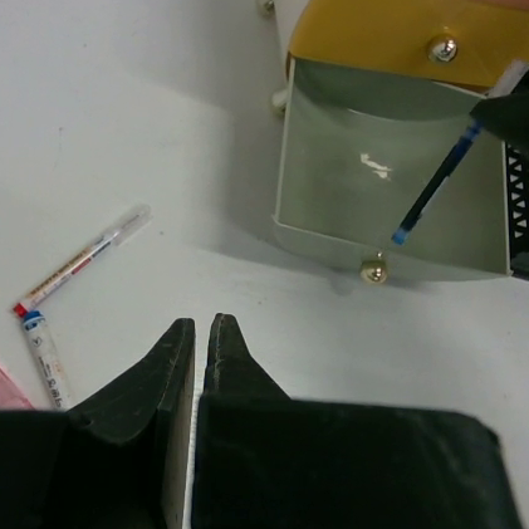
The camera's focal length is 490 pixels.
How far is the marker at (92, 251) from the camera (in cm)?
38.9
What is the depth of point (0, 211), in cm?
37.9
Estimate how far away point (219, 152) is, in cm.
45.1
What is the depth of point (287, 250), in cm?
43.2
